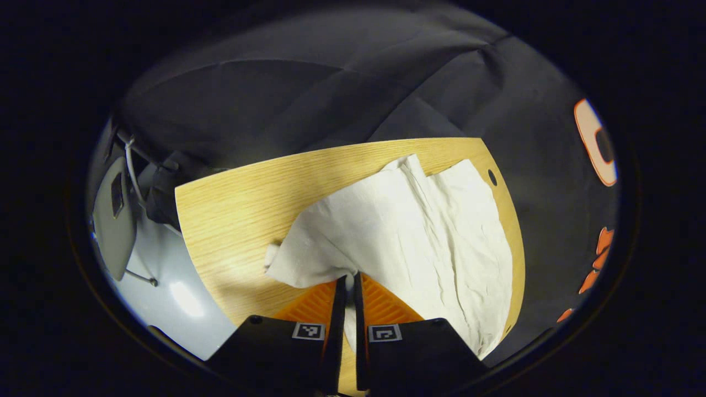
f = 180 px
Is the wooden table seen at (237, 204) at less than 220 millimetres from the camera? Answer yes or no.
Yes.
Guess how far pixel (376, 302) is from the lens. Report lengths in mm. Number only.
94
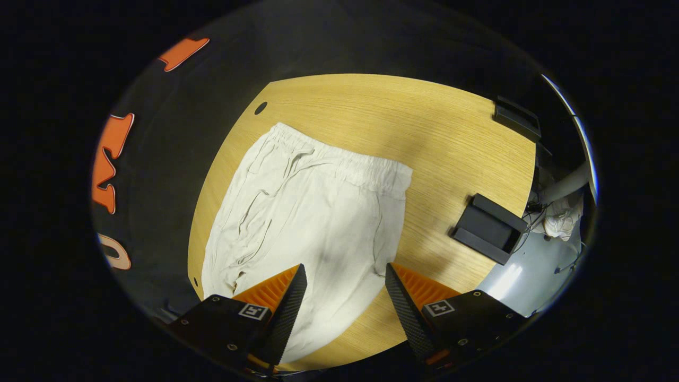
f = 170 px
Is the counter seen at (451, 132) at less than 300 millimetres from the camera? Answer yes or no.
Yes.
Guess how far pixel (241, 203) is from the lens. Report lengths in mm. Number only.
306
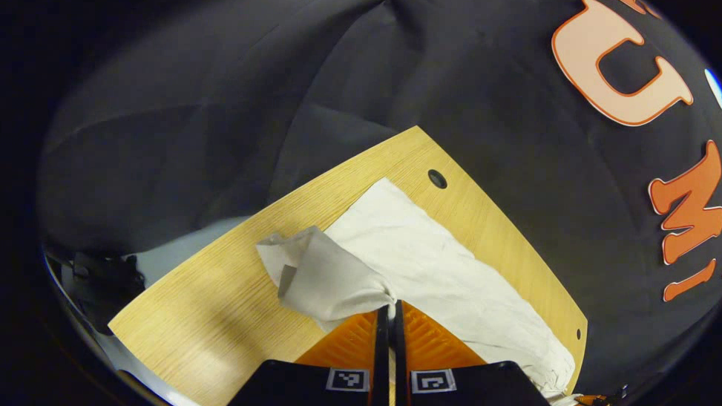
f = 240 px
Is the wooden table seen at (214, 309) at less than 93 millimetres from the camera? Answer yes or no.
No.
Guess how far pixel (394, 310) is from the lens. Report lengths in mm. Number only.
126
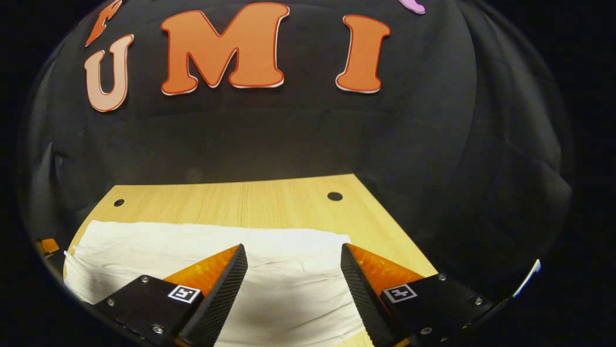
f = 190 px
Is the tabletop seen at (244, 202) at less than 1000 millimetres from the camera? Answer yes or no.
Yes.
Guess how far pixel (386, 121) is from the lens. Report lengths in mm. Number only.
630
